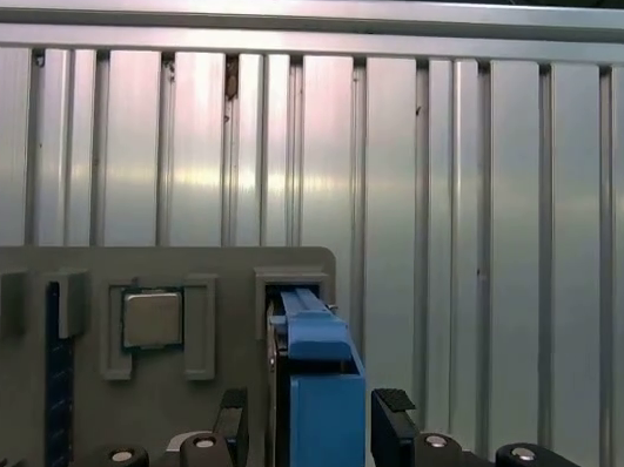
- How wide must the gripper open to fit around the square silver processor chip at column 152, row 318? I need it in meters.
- Maybe 0.032 m.
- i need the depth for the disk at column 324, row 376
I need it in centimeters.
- The camera is 12.7 cm from the disk at column 324, row 376.
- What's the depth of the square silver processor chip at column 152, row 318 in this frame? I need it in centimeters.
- 26.5 cm from the camera.
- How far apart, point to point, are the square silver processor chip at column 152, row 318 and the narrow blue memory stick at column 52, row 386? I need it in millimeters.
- Straight line: 63 mm.
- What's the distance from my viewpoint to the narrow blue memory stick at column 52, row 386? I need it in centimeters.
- 25.0 cm.
